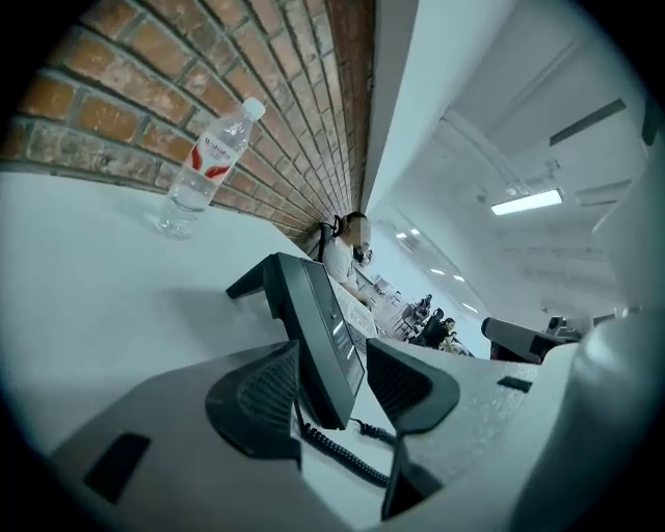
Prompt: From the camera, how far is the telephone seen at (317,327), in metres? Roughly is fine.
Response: 0.16 metres

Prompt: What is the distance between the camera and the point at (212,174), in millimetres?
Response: 156 millimetres

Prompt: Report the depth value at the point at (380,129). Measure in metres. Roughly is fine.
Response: 0.59 metres

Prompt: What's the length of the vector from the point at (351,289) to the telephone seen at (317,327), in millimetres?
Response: 1007 millimetres

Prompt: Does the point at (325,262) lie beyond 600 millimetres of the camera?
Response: yes

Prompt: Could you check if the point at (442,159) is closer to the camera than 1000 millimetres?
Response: no

